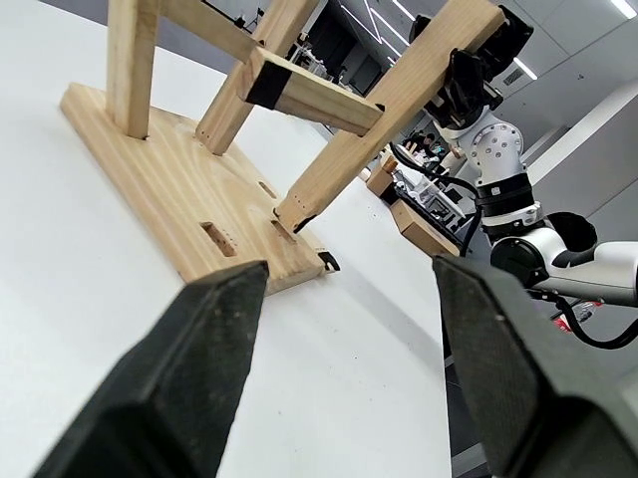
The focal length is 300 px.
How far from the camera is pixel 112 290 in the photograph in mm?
181

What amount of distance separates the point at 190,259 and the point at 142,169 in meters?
0.09

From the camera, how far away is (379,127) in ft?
0.90

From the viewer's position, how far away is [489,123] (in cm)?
35.8

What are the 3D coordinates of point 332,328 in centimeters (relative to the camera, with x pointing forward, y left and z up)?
(29.4, 0.5, -7.2)

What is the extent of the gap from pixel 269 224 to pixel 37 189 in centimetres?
16.5

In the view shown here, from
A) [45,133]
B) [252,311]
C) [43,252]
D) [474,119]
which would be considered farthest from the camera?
[474,119]

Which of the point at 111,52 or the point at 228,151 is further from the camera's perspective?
the point at 228,151

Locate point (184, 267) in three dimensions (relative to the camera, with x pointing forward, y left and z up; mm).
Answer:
(210, 106, -9)

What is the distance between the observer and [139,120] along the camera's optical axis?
24.5cm

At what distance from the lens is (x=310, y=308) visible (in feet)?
0.97

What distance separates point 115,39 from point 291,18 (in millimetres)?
144

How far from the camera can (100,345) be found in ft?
0.52

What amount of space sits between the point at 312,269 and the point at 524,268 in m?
0.26

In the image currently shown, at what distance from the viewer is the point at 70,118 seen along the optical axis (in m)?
0.25

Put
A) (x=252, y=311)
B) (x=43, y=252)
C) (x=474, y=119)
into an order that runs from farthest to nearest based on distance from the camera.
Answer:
(x=474, y=119), (x=43, y=252), (x=252, y=311)

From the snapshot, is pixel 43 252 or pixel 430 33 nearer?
pixel 43 252

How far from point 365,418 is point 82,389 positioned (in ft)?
0.60

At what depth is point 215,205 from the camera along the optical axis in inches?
10.27

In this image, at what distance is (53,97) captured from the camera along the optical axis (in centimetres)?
26.1

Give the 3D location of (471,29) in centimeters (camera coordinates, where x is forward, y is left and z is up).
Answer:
(25.1, -11.1, 18.7)

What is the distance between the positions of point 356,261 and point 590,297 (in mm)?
279

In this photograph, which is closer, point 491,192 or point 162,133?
point 162,133
